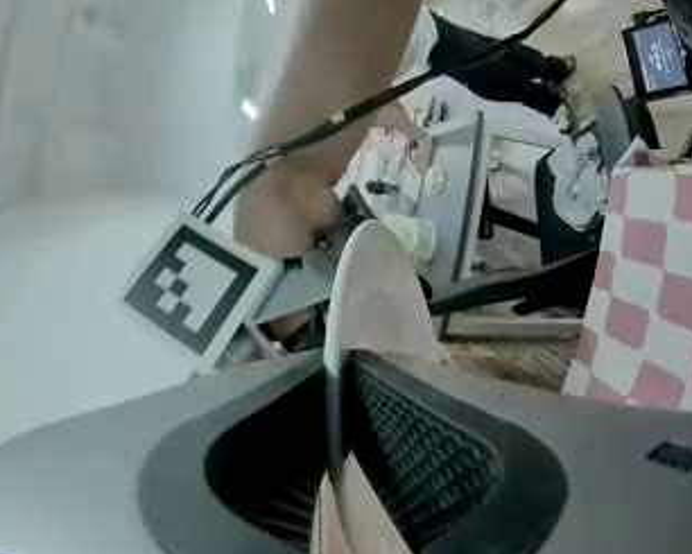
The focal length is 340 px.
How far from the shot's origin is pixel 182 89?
244.8 centimetres

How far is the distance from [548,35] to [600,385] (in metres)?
2.10

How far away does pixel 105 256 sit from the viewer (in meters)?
1.07

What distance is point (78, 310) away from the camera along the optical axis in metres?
0.71

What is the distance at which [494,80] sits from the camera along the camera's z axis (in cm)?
140.9

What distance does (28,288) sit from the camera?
71.9cm

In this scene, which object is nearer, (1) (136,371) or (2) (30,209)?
(1) (136,371)

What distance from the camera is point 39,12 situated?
119.9cm

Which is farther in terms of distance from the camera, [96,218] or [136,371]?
[96,218]

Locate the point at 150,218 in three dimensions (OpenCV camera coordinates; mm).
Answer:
(-1110, -290, 1767)

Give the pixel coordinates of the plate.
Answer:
[376, 290]

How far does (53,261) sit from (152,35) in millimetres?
2494

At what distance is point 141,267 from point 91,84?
2.92 metres

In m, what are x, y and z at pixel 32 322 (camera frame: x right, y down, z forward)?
(-0.663, 0.139, 0.600)

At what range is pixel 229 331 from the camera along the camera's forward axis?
162 millimetres

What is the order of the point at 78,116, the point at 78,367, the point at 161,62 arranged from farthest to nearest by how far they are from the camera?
the point at 161,62, the point at 78,116, the point at 78,367

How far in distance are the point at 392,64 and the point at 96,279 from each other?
103.8 centimetres

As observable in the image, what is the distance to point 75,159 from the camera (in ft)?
6.71
